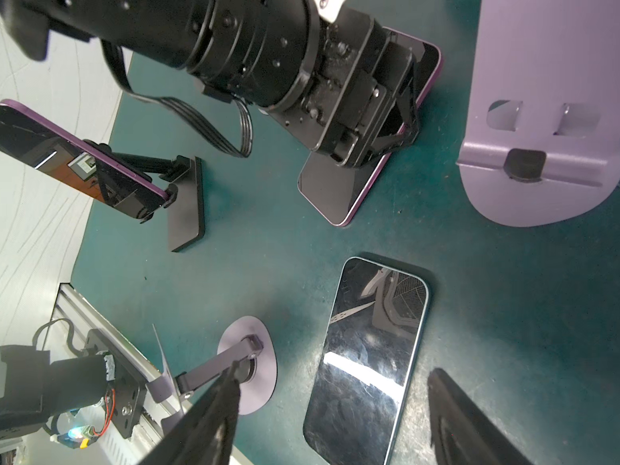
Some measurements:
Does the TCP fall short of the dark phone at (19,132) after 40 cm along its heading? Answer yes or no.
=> no
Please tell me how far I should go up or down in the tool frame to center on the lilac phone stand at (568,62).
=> up by 9.5 cm
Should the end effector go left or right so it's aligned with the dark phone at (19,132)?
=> left
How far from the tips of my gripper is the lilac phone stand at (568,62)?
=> 14.3 cm
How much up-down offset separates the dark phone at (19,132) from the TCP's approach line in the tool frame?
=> up by 5.2 cm
